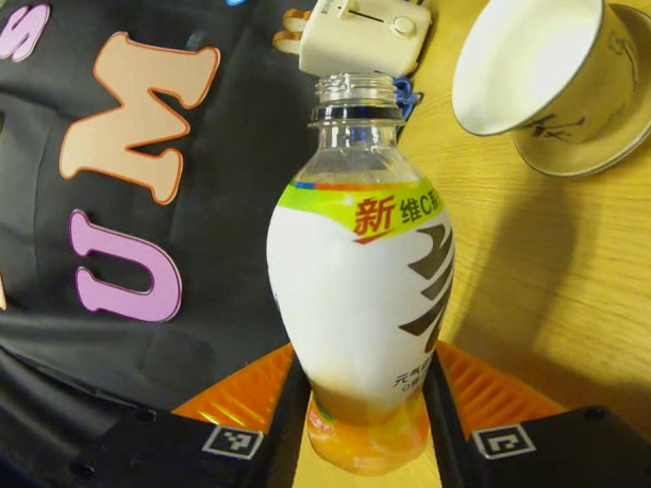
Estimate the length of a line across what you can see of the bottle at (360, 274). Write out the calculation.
True span ≈ 5.2 cm
Endpoints: (269, 274), (452, 274)
Apparent span = 452 - 269 = 183 px
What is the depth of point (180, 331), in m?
0.613
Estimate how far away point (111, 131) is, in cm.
55.6
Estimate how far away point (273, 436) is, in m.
0.067
